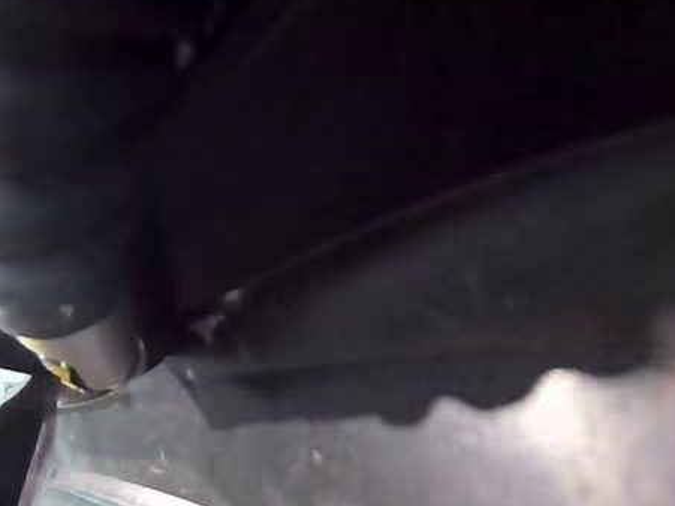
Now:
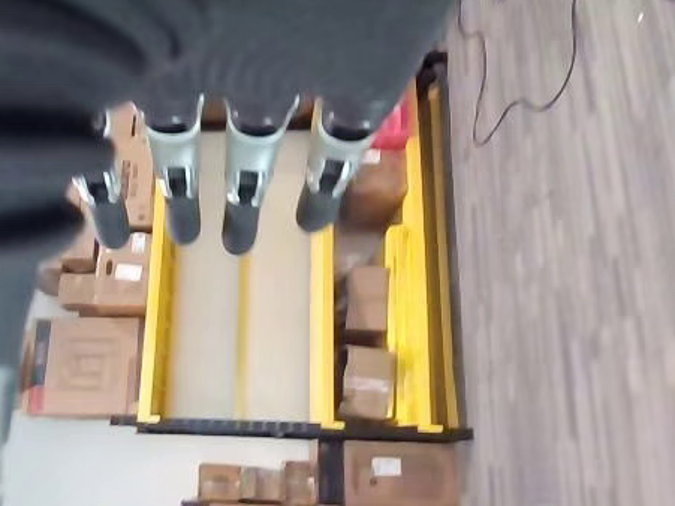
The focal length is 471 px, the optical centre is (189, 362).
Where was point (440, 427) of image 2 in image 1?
hidden
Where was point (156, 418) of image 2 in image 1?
hidden
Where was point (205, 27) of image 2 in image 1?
moved
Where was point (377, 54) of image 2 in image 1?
moved
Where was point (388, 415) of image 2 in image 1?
hidden
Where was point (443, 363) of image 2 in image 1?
hidden
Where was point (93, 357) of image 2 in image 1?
hidden
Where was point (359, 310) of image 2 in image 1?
hidden
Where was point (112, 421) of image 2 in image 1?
hidden
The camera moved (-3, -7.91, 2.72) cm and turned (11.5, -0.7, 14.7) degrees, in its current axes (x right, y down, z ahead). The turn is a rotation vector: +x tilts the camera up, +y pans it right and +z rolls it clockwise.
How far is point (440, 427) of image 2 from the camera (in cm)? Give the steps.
In image 1: hidden, so can't triangulate
Depth by eye ≈ 152.7 cm
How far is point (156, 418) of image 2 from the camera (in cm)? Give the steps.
In image 1: hidden, so can't triangulate
Depth by eye ≈ 183.1 cm
